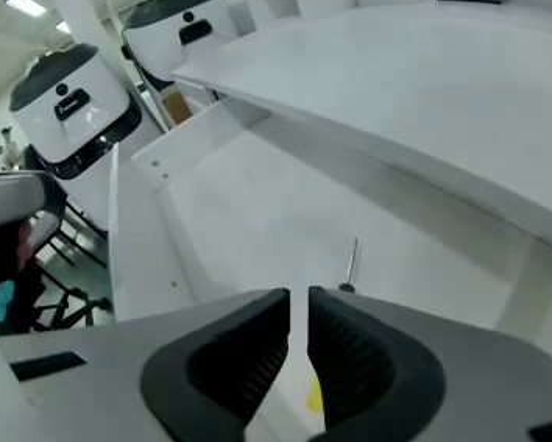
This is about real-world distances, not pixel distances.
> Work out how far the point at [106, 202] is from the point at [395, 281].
136.8 centimetres
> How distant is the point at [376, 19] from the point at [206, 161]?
47.8 centimetres
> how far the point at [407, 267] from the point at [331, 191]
13.5 centimetres
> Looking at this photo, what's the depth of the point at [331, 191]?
30.1 centimetres
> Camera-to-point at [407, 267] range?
21.3 centimetres
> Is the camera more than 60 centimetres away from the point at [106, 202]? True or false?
True
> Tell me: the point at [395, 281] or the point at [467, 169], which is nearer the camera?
The point at [467, 169]
